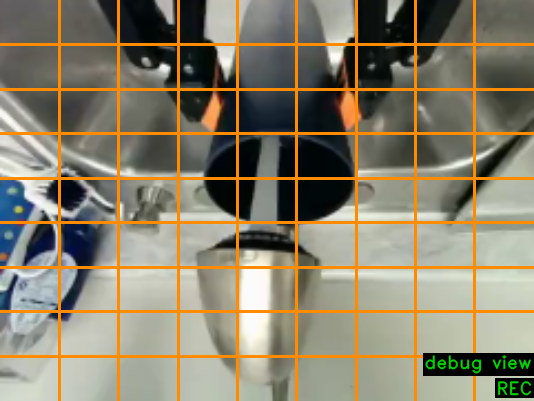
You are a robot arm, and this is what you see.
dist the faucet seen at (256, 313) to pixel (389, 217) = 368 millimetres.
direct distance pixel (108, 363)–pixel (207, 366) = 147 millimetres.
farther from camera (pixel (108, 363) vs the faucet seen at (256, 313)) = Pixel (108, 363).
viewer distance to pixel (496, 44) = 239 millimetres.
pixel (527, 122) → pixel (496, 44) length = 98 millimetres.
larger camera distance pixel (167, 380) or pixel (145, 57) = Pixel (167, 380).
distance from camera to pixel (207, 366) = 365 millimetres.
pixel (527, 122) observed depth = 220 millimetres.
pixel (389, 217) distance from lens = 400 millimetres.
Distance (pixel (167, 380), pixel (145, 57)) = 404 millimetres.
